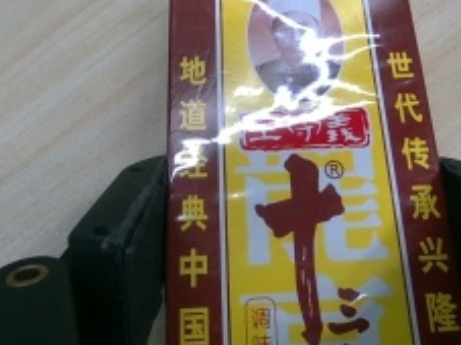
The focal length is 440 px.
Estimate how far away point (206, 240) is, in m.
0.079
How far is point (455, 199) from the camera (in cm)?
8.3
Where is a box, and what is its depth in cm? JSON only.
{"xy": [317, 317], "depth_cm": 7.6}
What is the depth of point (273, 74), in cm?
8.9
